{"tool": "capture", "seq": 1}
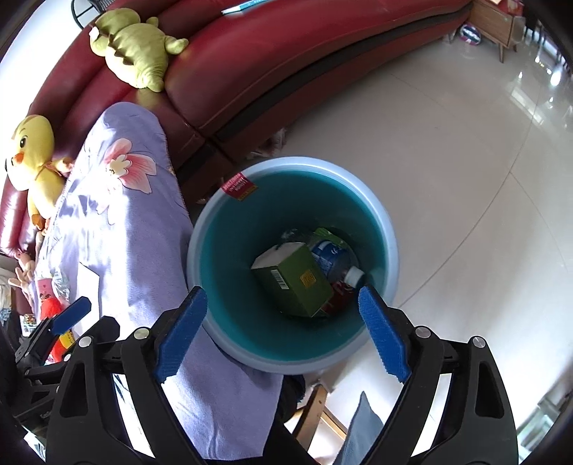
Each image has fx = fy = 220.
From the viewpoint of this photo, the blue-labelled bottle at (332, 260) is 33.5 cm away.
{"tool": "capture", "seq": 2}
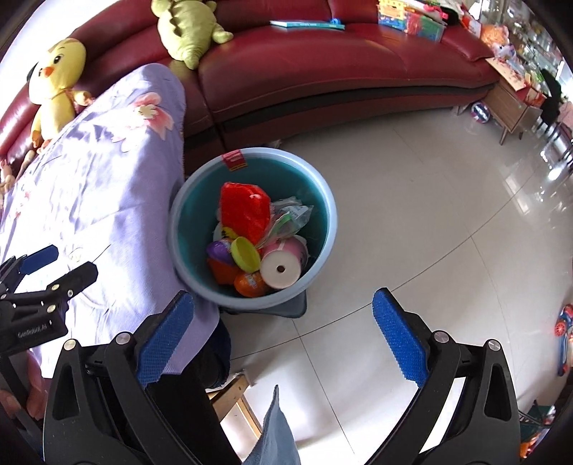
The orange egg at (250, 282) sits 30.2 cm from the camera.
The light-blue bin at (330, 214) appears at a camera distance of 27.5 cm.
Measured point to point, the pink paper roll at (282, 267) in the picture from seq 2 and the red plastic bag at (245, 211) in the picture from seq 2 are 9.7 cm apart.
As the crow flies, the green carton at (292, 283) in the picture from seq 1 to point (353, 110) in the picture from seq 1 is 71.7 cm.
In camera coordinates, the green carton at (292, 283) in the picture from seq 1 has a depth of 29.9 cm.
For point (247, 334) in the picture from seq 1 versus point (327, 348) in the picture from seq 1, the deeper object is point (247, 334) in the picture from seq 1.
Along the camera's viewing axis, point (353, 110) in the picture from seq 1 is 71.5 cm out.
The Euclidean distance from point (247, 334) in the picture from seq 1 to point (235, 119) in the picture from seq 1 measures 50.4 cm.
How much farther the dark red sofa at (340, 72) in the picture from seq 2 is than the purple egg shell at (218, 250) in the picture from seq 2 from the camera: 23.4 cm.
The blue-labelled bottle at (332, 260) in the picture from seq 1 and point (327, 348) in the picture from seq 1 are 15.7 cm apart.
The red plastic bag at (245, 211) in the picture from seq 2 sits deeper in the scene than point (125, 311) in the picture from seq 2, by 14.0 cm.
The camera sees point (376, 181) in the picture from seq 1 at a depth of 63.1 cm.
